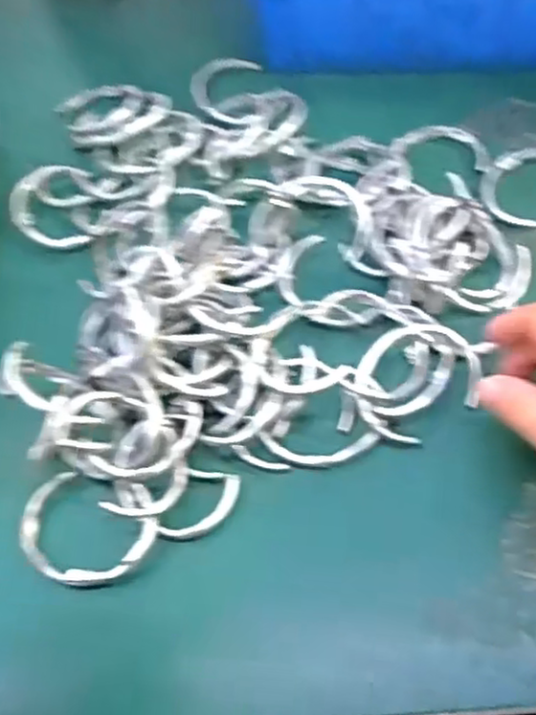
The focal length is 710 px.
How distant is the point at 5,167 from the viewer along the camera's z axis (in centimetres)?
50.3

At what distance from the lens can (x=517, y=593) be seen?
0.31 meters

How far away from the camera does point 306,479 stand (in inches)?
13.90

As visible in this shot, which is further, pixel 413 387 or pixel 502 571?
pixel 413 387

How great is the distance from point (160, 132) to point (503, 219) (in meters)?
0.23

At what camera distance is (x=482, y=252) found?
15.81 inches

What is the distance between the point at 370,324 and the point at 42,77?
0.33 metres

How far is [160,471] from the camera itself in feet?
1.15

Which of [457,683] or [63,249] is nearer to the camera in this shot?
[457,683]

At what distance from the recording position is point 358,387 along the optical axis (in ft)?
1.16

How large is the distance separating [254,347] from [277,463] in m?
0.06

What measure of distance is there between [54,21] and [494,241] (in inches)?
15.24

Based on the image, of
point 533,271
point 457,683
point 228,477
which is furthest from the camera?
point 533,271

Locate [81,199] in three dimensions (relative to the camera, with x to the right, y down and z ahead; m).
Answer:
(-0.116, -0.098, 0.462)

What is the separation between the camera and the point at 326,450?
35.7 cm

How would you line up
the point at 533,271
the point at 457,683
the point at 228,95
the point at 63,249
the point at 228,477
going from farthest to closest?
the point at 228,95 > the point at 63,249 > the point at 533,271 > the point at 228,477 > the point at 457,683

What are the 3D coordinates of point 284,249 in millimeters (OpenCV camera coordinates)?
(10, -62, 416)

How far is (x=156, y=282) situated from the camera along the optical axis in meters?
0.40

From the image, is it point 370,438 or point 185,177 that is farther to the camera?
point 185,177

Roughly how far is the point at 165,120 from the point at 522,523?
1.118 feet

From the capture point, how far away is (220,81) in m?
0.51

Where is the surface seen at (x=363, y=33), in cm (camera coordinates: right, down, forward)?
(6.4, -21.4, 48.1)

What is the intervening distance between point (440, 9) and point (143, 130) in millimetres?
207
